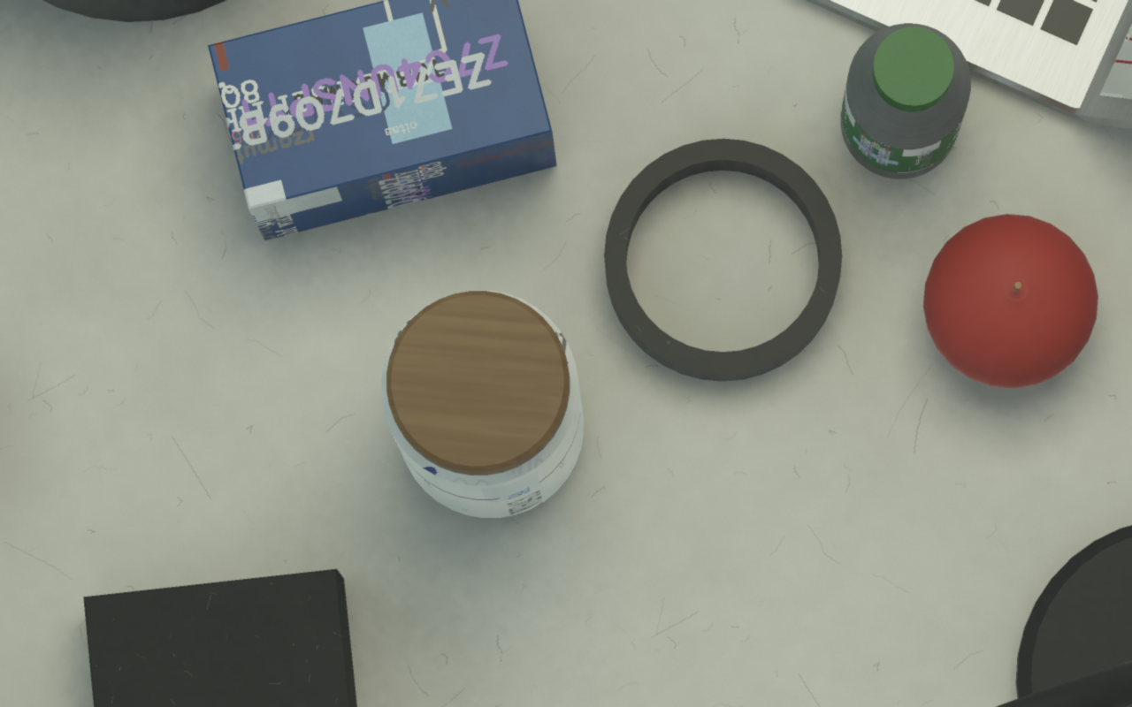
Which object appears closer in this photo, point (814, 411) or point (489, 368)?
point (489, 368)

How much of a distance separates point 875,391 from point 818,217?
7.3cm

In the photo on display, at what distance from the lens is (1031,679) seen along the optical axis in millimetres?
1876

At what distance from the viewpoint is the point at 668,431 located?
191.0 cm

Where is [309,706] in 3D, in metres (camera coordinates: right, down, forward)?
(-0.098, 0.135, 1.855)

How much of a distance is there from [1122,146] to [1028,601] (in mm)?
185

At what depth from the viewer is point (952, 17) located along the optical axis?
1.918 meters

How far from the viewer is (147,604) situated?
6.108 feet

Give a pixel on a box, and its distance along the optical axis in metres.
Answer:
(380, 109), 1.852 metres

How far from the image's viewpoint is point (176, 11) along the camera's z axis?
1.925 metres

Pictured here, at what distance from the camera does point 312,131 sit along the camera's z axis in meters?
1.851

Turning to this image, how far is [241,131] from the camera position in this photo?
6.076 feet

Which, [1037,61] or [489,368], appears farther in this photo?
[1037,61]

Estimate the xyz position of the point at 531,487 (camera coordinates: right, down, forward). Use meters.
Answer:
(-0.013, 0.051, 1.834)

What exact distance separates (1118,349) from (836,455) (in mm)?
119

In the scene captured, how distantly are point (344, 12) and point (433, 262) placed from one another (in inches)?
4.67

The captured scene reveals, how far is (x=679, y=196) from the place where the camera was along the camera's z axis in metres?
1.923
